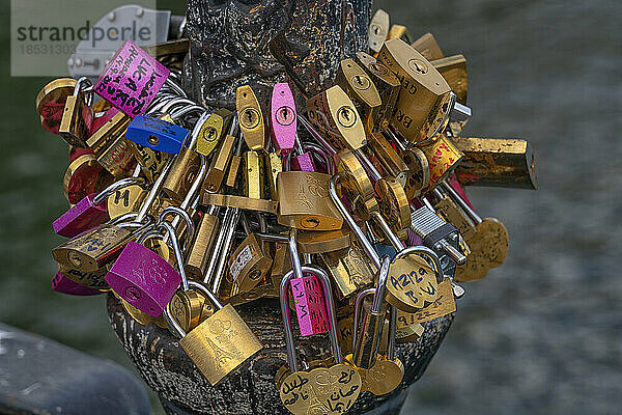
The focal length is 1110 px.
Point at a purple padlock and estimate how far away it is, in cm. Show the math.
Pixel: (146, 275)
Opposite edges: (137, 307), (161, 224)
Span in the image = sqrt((161 - 137)^2 + (307 - 224)^2) = 86 px
Physical span ≈ 4.7 cm
Depth = focal length * physical span / span in the image = 1110 * 4.7 / 86 = 60.7 cm
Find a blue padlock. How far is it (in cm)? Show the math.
Pixel: (157, 134)
Opposite edges: (128, 127), (185, 140)
Span in the image = sqrt((185 - 128)^2 + (140 - 127)^2) = 58 px
Physical span ≈ 3.4 cm
Depth = focal length * physical span / span in the image = 1110 * 3.4 / 58 = 65.1 cm
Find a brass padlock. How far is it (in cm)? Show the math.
Pixel: (217, 339)
Opposite edges: (169, 304), (239, 365)
Span in the image = sqrt((239 - 169)^2 + (365 - 304)^2) = 93 px
Physical span ≈ 5.0 cm
Depth = focal length * physical span / span in the image = 1110 * 5.0 / 93 = 59.7 cm
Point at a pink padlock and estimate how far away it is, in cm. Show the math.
Pixel: (307, 296)
Opposite edges: (289, 231), (317, 333)
Span in the image = sqrt((317 - 289)^2 + (333 - 231)^2) = 106 px
Physical span ≈ 5.8 cm
Depth = focal length * physical span / span in the image = 1110 * 5.8 / 106 = 60.7 cm
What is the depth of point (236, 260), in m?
0.643
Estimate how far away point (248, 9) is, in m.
0.659
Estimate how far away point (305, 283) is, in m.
0.608
